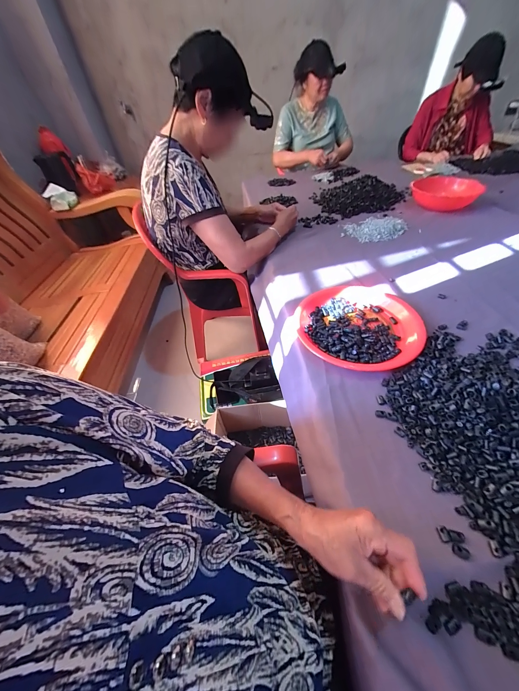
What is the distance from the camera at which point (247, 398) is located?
0.939 m

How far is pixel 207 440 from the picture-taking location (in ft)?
1.167

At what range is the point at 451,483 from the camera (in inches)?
13.30

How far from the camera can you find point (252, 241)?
81.2 centimetres

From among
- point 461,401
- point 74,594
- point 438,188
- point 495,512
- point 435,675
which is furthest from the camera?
point 438,188

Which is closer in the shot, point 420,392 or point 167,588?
point 167,588

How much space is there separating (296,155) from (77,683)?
2033 millimetres

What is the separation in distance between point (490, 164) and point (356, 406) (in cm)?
180.1

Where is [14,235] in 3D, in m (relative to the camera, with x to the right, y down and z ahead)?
(-1.336, -0.602, 1.363)

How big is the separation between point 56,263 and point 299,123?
66.86 inches

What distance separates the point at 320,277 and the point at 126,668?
73.0 centimetres

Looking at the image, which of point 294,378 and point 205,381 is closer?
point 294,378

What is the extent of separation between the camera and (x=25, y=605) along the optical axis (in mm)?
127

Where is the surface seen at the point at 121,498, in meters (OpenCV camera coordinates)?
(-0.109, 0.122, 0.198)

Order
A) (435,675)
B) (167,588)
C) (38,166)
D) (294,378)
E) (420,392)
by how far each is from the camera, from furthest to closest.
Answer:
(38,166)
(294,378)
(420,392)
(435,675)
(167,588)

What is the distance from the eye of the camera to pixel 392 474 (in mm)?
349

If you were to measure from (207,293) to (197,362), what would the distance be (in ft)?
1.515

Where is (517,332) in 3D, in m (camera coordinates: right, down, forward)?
(0.529, -0.026, 0.512)

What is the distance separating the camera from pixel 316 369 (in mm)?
485

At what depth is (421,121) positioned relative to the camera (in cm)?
157.4

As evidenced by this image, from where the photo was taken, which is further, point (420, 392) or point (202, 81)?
point (202, 81)

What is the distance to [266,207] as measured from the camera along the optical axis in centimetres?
102.9

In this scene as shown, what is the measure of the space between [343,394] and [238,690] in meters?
0.351
